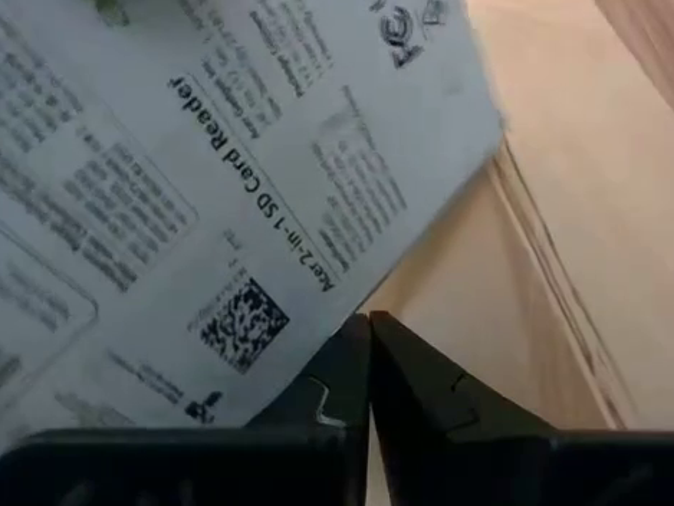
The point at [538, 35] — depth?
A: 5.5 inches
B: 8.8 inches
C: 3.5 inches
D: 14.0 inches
A
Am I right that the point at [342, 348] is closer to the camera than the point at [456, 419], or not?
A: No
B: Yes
A
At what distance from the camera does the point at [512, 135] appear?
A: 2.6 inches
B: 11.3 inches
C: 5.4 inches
C
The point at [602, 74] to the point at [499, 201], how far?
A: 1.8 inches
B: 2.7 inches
A
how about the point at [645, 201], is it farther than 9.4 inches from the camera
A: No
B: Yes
A
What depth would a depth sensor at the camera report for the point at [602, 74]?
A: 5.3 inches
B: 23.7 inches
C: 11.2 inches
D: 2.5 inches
A
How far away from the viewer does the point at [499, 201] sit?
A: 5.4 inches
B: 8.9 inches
A
